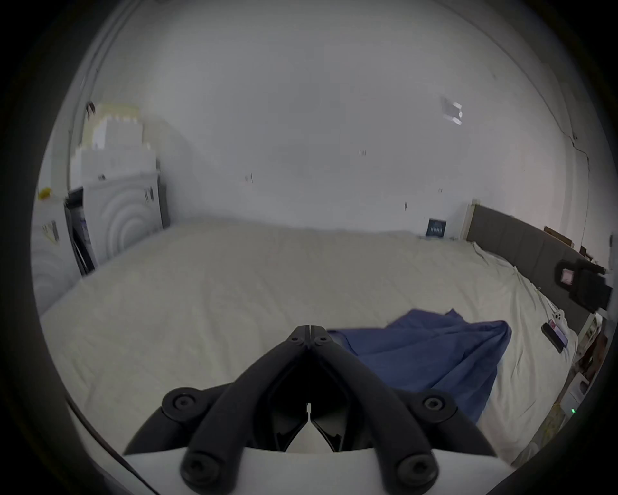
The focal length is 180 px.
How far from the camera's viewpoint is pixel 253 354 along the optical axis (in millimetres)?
274

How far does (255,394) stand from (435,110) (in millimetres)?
1509

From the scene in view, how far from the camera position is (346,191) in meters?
1.02

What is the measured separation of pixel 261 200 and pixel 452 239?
1309mm

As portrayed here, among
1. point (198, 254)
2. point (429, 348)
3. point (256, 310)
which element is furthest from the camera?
point (198, 254)

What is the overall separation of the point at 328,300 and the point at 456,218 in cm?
131.8

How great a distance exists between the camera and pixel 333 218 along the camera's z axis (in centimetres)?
107.8

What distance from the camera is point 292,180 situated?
3.244ft

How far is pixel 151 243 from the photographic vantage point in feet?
1.96

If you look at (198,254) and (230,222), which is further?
(230,222)

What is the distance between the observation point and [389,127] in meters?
0.87

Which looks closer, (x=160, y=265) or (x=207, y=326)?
(x=207, y=326)

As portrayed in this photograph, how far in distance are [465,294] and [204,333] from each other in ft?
2.45

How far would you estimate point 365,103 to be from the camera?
32.10 inches

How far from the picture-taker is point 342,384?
59 millimetres

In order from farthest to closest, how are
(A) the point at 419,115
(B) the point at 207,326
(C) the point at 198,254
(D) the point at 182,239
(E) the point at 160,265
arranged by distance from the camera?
(A) the point at 419,115 → (D) the point at 182,239 → (C) the point at 198,254 → (E) the point at 160,265 → (B) the point at 207,326

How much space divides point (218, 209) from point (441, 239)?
1.45 m

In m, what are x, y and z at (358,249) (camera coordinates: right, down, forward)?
(0.207, 0.005, 0.754)

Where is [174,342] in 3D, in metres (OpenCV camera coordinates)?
(-0.254, 0.178, 0.252)

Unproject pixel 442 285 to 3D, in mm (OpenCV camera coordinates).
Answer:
(453, 128, 509)

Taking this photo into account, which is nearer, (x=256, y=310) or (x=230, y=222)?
(x=256, y=310)

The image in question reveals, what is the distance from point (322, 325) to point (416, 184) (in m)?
1.09

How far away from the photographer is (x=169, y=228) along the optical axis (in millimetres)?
776
